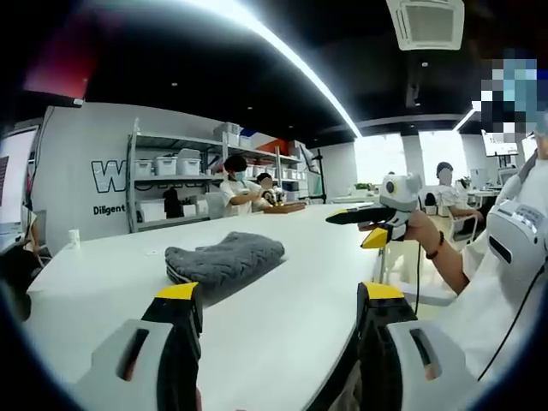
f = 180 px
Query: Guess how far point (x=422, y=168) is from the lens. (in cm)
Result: 410.7 cm
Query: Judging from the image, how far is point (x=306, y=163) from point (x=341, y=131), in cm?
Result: 380.2 cm
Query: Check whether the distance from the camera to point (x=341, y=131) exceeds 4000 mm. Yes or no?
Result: Yes
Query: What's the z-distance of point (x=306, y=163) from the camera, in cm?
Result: 221.2 cm
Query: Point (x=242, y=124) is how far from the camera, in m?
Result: 3.827 m
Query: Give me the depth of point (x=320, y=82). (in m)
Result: 2.220 m
